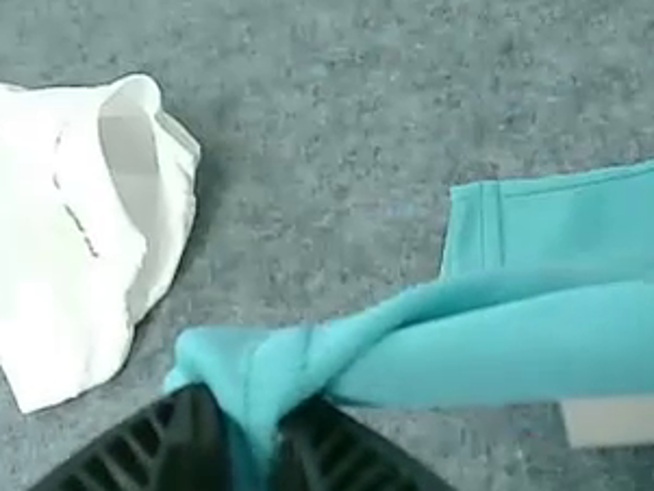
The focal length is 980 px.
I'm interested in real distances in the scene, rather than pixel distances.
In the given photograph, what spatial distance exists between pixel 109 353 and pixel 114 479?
275mm

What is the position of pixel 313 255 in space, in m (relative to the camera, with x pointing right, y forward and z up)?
(-0.005, 0.381, -0.004)

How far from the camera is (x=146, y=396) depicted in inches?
14.64

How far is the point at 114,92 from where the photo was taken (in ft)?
1.20

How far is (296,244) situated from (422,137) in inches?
2.60

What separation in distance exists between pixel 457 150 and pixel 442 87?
0.03 meters

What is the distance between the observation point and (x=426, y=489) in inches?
4.21

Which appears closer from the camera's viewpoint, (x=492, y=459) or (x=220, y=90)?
(x=492, y=459)

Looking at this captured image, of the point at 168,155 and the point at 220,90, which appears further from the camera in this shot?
the point at 220,90

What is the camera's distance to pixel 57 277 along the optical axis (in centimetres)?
37.6

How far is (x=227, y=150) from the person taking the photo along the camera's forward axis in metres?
0.42

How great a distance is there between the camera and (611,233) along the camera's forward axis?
1.131 feet

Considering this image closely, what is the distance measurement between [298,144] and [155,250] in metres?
0.07

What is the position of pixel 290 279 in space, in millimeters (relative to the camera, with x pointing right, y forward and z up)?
(-14, 379, -13)

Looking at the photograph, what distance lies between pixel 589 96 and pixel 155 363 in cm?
19.6

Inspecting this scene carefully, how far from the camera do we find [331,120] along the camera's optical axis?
0.41m

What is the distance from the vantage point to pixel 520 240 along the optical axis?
1.163 ft

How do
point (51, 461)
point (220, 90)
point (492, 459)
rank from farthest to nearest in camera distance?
point (220, 90) > point (51, 461) > point (492, 459)

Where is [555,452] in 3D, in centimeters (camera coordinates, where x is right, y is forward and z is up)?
(7.3, 31.9, -6.7)

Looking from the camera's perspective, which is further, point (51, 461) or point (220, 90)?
point (220, 90)

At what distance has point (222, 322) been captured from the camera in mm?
386

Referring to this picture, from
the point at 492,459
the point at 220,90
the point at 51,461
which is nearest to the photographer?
the point at 492,459
